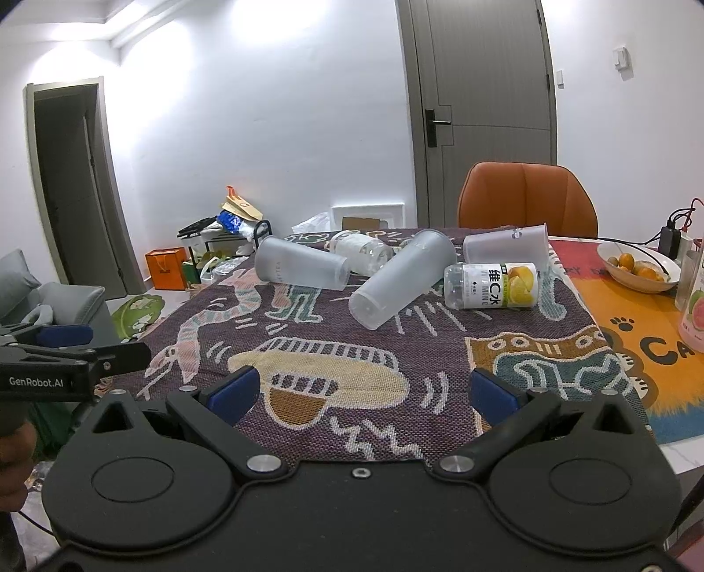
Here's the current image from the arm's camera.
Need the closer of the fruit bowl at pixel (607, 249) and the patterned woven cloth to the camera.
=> the patterned woven cloth
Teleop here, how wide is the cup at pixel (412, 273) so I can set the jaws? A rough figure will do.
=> 6 centimeters
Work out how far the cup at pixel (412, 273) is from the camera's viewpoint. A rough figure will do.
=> 45 centimeters
